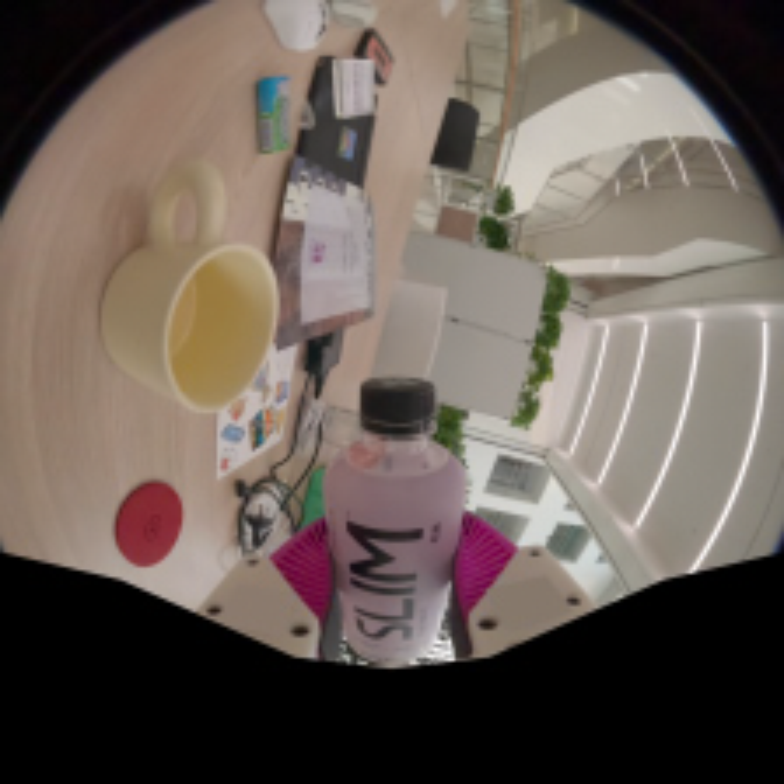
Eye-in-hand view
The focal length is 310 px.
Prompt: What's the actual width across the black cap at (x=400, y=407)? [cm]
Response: 2.2 cm wide.

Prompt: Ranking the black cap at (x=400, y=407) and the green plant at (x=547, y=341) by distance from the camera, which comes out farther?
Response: The green plant is farther.

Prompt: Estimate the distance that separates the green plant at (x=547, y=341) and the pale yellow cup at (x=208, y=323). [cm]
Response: About 306.4 cm, straight-line.

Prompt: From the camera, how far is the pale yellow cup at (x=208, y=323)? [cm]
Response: Looks like 17.7 cm.

